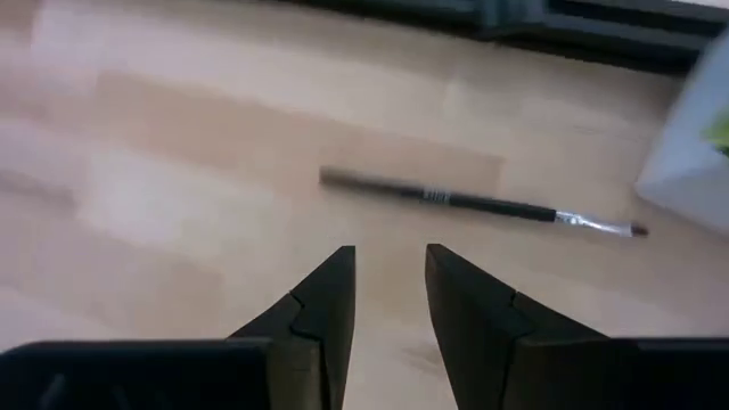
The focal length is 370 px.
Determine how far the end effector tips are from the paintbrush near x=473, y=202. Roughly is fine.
7 centimeters
